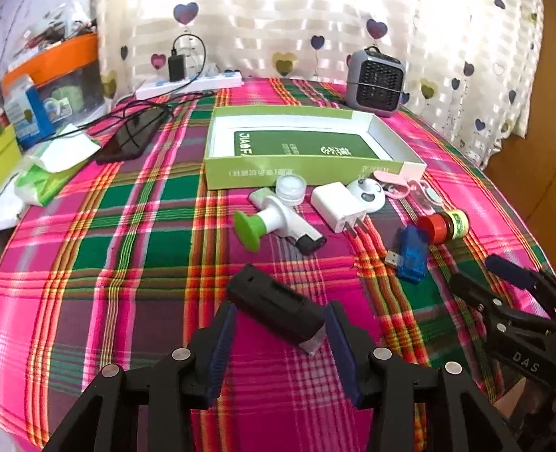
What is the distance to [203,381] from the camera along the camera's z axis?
2.52 inches

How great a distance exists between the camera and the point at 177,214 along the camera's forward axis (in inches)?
8.02

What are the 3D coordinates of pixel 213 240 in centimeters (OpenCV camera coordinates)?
(-5.0, 1.1, 18.6)

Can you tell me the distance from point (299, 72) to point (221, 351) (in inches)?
27.44

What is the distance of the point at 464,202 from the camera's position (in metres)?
0.26

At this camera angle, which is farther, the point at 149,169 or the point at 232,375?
the point at 149,169

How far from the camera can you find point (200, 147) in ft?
0.93

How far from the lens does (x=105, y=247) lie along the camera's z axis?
0.17 metres

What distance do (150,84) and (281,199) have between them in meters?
0.53

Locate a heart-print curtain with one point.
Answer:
[279,19]

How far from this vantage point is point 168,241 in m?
0.18

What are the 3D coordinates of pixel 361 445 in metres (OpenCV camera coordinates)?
(0.047, 0.120, 0.089)

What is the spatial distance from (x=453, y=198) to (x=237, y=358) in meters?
0.31

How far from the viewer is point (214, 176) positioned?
214 mm

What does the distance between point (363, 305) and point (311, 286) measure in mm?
38

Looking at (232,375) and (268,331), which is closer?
(232,375)

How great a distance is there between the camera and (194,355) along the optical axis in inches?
2.82

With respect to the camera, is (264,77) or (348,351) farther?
(264,77)
